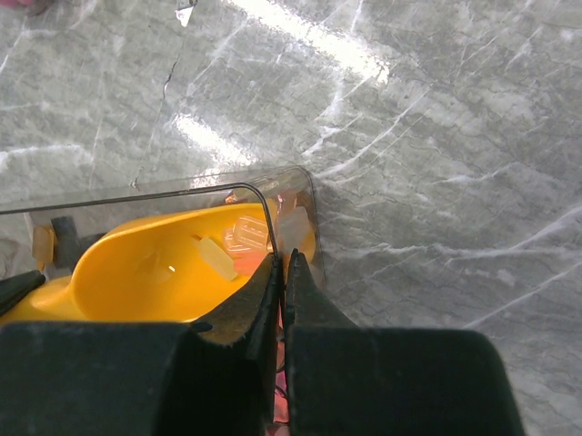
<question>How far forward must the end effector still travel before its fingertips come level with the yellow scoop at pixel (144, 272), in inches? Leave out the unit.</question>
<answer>0.9</answer>
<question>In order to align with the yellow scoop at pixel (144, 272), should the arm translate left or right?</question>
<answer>left</answer>
